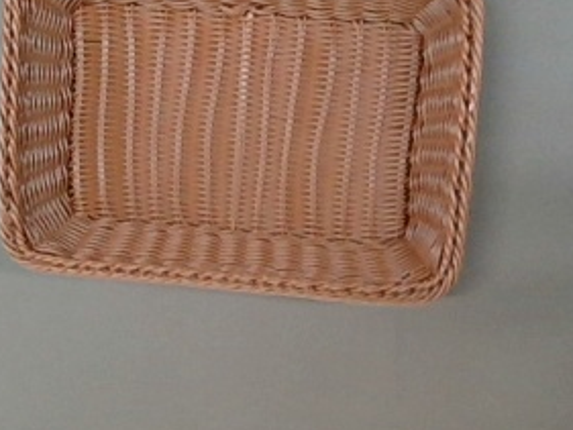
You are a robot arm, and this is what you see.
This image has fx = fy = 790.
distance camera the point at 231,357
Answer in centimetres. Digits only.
65.2
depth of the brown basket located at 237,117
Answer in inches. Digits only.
24.5
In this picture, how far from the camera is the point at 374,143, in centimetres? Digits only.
62.1
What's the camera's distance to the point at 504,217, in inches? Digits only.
24.8
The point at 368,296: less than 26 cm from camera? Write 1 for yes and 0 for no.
0
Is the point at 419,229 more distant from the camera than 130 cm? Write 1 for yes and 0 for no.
0
